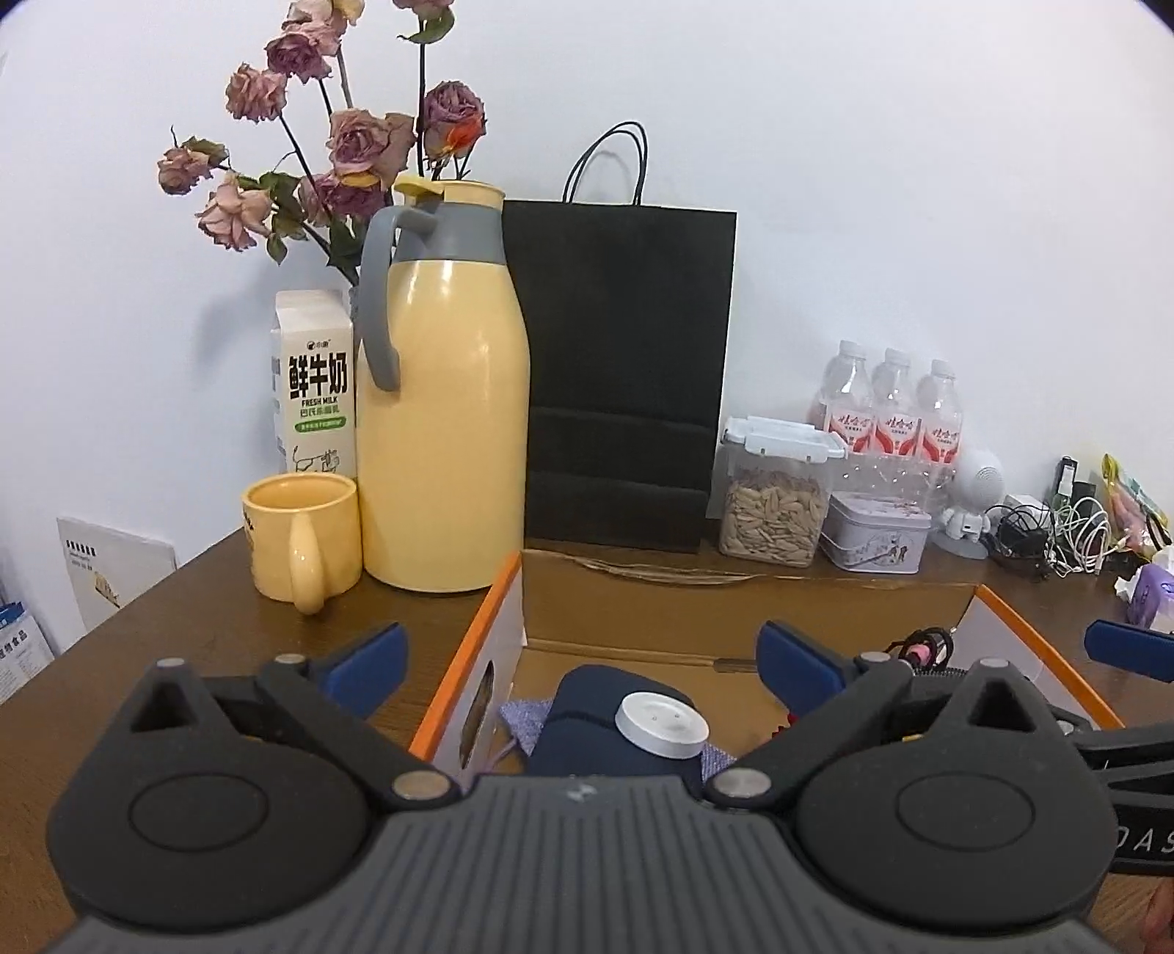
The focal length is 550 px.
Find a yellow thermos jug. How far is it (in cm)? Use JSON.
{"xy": [447, 412], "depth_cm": 37.7}
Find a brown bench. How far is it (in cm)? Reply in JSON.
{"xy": [220, 632], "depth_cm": 31.9}
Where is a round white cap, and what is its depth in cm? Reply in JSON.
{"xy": [660, 725], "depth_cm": 21.3}
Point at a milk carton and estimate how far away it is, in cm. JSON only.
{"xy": [315, 382], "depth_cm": 45.8}
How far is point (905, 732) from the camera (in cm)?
8.0
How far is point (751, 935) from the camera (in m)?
0.036
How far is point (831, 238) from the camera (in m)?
0.536
